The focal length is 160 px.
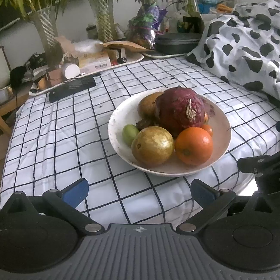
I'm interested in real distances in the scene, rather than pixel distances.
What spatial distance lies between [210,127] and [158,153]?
116 millimetres

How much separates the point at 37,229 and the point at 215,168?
0.757 feet

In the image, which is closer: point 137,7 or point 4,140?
point 4,140

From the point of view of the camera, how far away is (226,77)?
0.400 meters

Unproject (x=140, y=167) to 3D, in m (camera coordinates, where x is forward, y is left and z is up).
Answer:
(0.195, -0.001, -0.034)

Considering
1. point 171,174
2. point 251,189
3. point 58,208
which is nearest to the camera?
point 58,208

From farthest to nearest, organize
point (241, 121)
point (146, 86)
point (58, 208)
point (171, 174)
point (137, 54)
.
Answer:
point (137, 54)
point (146, 86)
point (241, 121)
point (171, 174)
point (58, 208)

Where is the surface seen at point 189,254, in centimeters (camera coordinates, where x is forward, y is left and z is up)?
(4.3, -1.7, -4.0)

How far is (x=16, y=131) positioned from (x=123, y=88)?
31.0 cm

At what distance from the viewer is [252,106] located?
1.018 ft

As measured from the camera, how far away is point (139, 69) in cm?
47.5

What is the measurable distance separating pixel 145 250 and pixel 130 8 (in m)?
1.249

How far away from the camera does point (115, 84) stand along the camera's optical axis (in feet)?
1.377

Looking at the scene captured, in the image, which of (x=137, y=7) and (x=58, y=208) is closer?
(x=58, y=208)

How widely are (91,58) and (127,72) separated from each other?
0.164 metres

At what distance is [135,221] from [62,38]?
613mm

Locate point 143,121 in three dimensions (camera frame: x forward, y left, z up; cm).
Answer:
(26.4, -0.6, 3.1)

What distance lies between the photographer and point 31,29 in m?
0.698

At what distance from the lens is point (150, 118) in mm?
270

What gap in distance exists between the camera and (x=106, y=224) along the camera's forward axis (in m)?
0.177

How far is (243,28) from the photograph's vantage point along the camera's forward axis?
1.306ft

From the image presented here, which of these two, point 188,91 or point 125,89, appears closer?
point 188,91

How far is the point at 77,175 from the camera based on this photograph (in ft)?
0.757
